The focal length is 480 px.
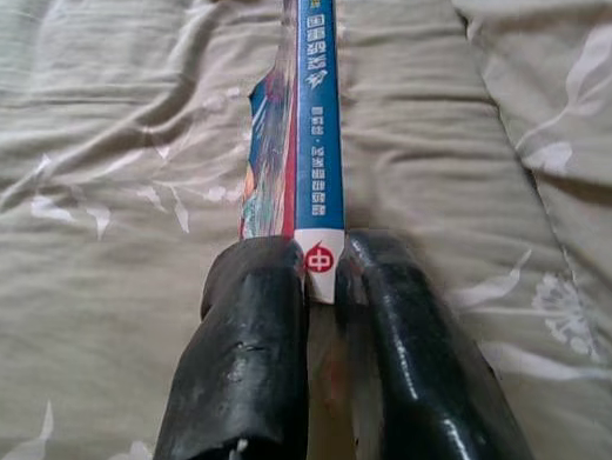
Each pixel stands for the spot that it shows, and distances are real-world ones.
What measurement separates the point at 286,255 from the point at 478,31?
373 mm

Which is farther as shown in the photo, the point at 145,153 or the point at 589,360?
the point at 145,153

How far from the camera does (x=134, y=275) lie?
0.998 ft

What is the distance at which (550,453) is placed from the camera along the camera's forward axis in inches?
9.64

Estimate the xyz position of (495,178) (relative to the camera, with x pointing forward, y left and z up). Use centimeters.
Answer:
(33.4, -13.3, 3.7)

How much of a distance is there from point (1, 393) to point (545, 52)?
0.403m

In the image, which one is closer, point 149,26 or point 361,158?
point 361,158

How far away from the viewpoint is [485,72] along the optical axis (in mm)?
371

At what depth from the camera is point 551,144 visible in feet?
0.969

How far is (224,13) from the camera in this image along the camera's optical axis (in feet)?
1.458

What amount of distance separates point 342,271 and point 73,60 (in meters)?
0.420

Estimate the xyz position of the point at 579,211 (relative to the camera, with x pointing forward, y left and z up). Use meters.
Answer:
(0.274, -0.158, 0.011)

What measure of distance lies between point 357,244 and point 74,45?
1.442 feet

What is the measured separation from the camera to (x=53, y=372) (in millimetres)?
272

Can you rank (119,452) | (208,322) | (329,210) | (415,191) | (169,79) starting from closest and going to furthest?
(208,322) → (329,210) → (119,452) → (415,191) → (169,79)

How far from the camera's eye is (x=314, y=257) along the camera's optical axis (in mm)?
99

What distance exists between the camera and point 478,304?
28.6 centimetres

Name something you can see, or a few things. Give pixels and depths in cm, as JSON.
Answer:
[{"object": "book", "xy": [313, 113], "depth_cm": 11.8}]
